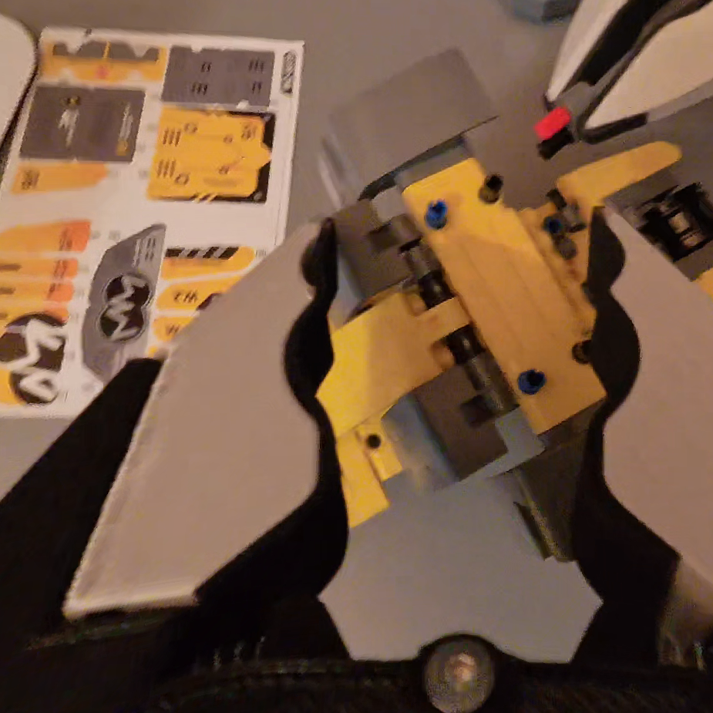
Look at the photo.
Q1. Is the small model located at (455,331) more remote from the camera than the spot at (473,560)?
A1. No

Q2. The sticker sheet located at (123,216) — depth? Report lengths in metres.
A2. About 0.303 m.

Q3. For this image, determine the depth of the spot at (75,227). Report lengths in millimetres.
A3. It's roughly 303 mm from the lens.

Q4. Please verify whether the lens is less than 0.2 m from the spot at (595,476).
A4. Yes

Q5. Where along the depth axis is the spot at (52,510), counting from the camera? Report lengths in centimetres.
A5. It's roughly 8.0 cm from the lens.

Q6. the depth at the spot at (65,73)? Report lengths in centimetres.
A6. Around 32.2 cm.

